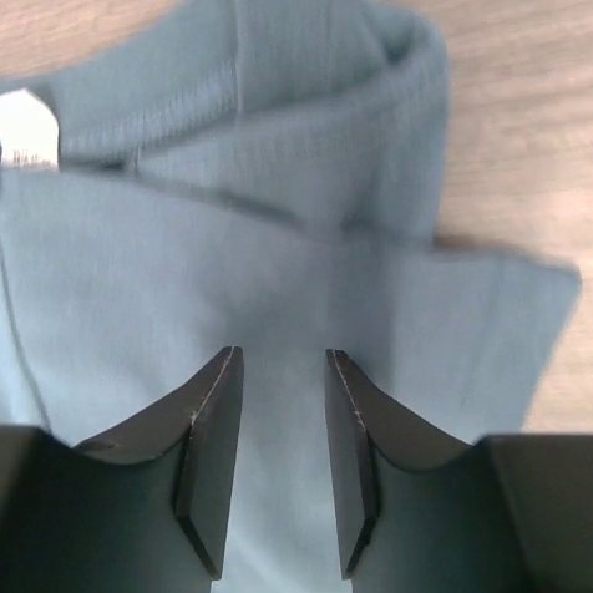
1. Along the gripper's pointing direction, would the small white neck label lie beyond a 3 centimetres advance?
yep
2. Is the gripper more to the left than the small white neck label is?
nope
